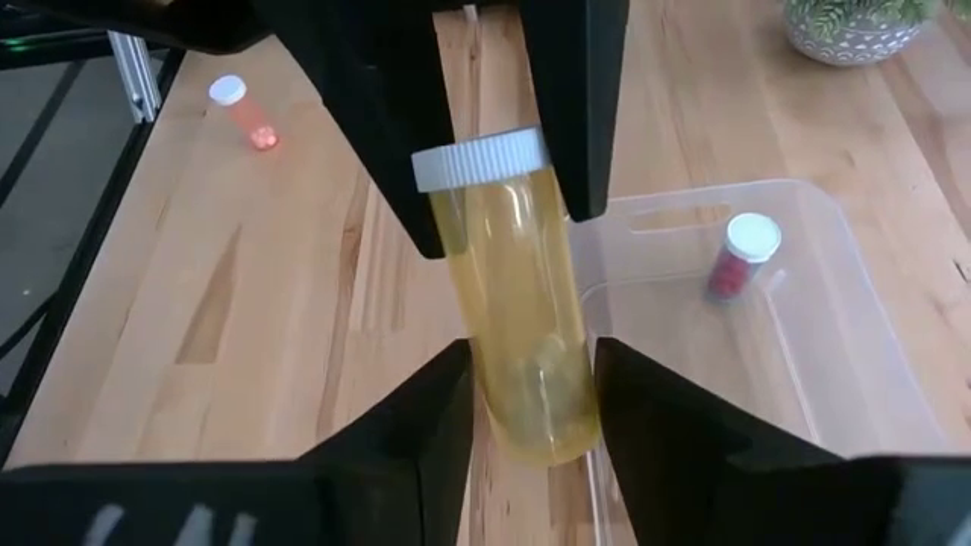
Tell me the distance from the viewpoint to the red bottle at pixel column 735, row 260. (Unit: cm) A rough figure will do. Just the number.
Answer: 26
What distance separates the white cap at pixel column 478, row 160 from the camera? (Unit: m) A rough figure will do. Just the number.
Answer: 0.09
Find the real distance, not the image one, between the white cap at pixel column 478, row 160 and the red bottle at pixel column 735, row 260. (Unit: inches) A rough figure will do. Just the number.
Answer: 9
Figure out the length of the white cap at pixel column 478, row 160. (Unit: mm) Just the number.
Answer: 24
